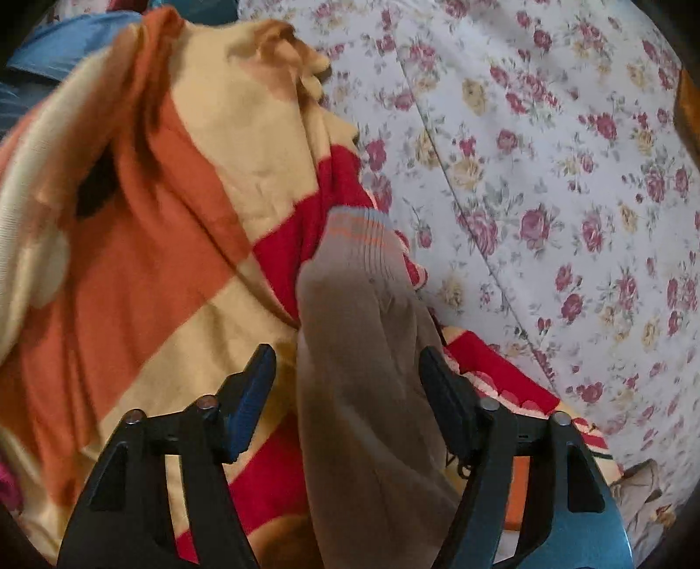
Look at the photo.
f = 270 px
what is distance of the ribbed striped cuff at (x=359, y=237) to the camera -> 0.144 metres
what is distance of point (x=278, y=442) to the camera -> 0.136 metres
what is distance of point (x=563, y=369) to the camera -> 0.165 metres
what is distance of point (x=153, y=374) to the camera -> 0.107 metres
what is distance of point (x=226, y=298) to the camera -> 0.124 metres
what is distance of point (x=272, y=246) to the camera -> 0.139 metres
